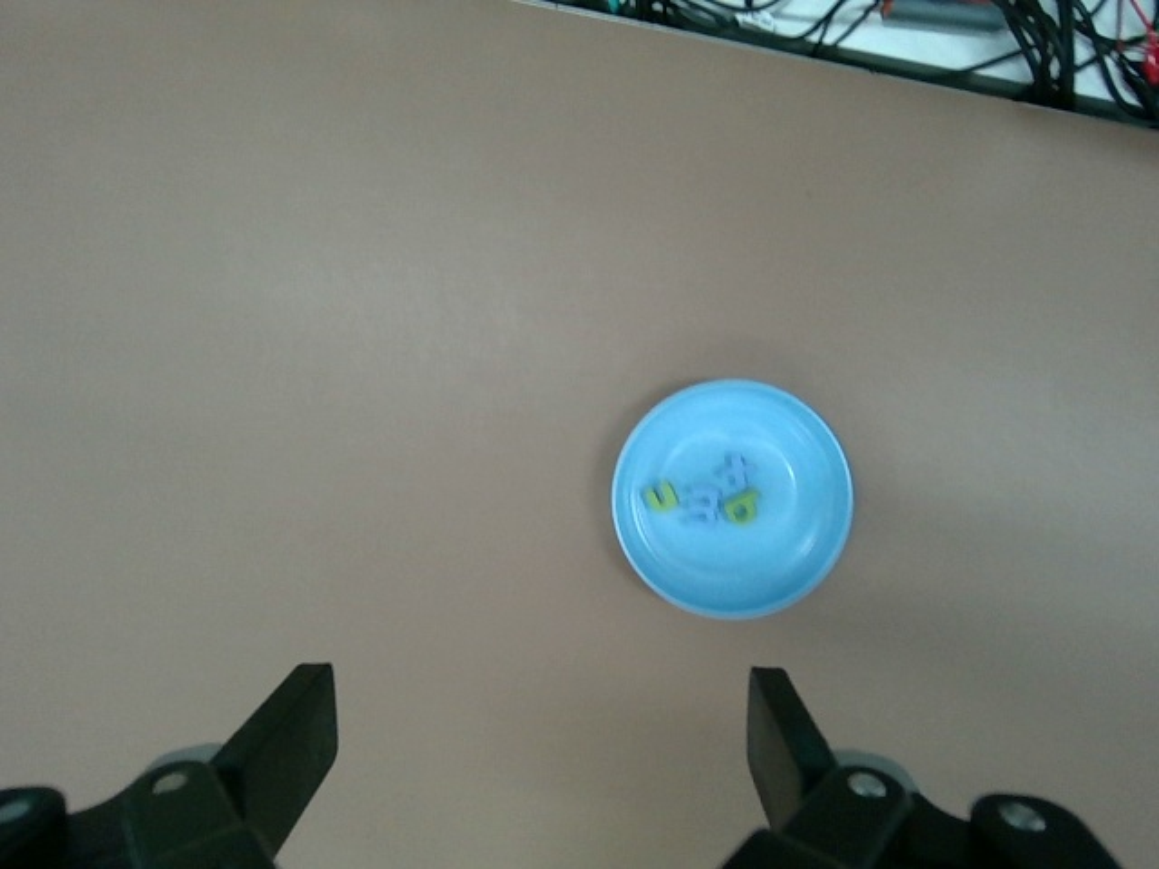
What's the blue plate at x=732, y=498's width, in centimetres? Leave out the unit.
20.0

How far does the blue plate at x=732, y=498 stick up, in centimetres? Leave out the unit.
2.4

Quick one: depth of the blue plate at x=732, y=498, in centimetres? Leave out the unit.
60.6

